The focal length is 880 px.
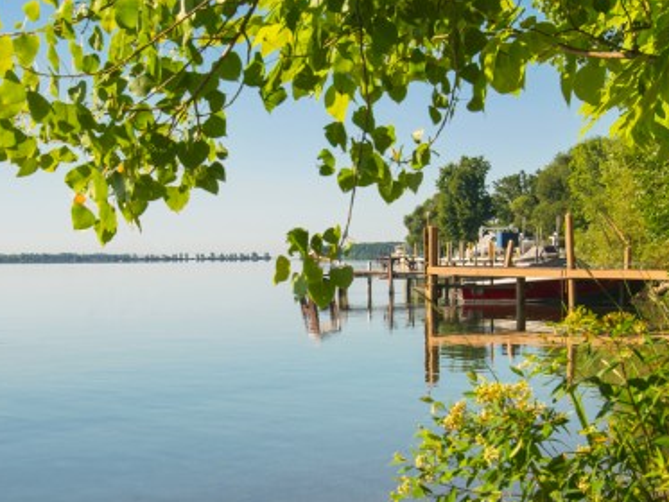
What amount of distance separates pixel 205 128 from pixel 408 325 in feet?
168

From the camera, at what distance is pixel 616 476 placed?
12.1 feet

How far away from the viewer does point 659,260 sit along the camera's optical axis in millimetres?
30224

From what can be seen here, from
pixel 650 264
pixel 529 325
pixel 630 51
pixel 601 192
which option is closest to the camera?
pixel 630 51

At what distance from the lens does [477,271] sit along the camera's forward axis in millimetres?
37277

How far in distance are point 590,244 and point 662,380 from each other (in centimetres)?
6439

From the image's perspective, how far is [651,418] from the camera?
3.58 metres

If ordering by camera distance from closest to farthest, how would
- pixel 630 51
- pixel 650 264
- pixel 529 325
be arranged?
pixel 630 51, pixel 650 264, pixel 529 325

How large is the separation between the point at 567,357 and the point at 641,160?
19.8 meters

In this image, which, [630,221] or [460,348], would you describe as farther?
[630,221]

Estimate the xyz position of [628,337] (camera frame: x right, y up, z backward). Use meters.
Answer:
(1.41, -0.42, -4.20)

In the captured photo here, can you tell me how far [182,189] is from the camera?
377 centimetres

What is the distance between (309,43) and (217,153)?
66cm

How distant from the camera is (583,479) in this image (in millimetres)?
3386

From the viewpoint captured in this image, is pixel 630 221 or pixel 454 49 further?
pixel 630 221

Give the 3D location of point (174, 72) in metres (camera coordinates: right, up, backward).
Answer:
(-0.61, 0.68, -3.41)

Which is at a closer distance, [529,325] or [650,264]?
[650,264]

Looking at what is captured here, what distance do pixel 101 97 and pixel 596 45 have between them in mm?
2536

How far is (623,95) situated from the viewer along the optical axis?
432 cm

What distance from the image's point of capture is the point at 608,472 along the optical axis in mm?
3567

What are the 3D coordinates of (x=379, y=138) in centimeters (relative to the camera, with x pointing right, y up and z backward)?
(17, 43, -344)

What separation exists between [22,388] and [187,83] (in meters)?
28.7

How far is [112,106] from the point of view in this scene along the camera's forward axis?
3325mm
